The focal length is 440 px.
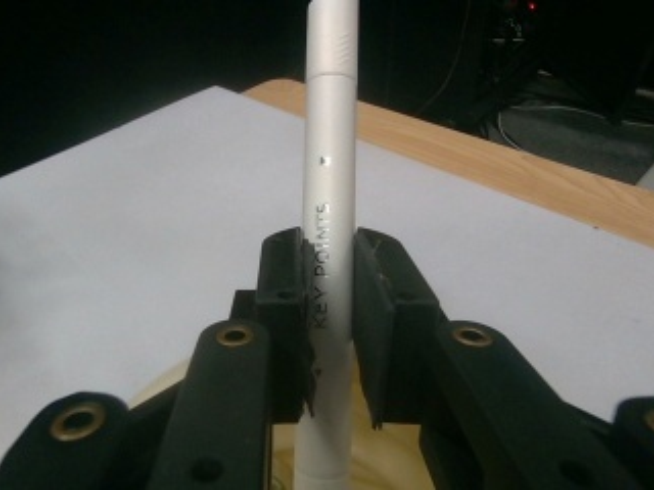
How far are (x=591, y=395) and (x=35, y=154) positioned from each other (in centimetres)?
54.8

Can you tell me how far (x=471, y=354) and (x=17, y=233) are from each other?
34.6 centimetres

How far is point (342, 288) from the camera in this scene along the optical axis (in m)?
0.089

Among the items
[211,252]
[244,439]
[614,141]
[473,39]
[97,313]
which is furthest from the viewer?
[614,141]

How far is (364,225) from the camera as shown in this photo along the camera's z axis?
302mm

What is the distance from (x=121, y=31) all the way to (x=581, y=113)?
5.545ft

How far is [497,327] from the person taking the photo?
0.236 metres

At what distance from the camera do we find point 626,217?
331 millimetres

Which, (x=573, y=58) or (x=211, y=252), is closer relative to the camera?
(x=211, y=252)

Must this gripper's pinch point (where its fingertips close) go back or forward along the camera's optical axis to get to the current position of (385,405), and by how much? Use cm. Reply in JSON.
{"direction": "back", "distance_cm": 3.2}

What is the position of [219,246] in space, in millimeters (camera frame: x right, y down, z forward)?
(-72, 1, 290)

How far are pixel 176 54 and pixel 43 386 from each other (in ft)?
1.840

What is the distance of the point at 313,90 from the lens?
91mm

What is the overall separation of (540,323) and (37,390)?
0.848 feet

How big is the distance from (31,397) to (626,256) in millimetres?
334

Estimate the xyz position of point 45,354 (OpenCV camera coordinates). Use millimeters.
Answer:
(-153, 60, 227)

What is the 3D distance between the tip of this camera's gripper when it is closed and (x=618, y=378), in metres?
0.176

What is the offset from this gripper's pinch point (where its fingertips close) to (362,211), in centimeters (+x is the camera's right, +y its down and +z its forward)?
(2.6, -3.2, 20.1)

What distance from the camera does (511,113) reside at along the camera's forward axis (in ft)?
5.756

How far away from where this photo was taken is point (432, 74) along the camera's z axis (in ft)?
4.725

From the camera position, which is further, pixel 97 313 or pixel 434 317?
pixel 97 313

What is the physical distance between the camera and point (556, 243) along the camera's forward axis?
0.927ft

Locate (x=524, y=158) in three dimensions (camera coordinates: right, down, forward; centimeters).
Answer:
(16.6, -7.4, 39.4)

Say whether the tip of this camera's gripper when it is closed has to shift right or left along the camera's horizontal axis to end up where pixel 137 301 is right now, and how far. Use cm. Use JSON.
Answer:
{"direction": "left", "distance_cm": 11.0}

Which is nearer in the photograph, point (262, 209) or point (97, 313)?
point (97, 313)

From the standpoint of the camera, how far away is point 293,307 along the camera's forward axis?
71mm

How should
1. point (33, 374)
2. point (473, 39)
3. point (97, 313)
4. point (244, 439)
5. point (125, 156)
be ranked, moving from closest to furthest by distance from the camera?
point (244, 439)
point (33, 374)
point (97, 313)
point (125, 156)
point (473, 39)
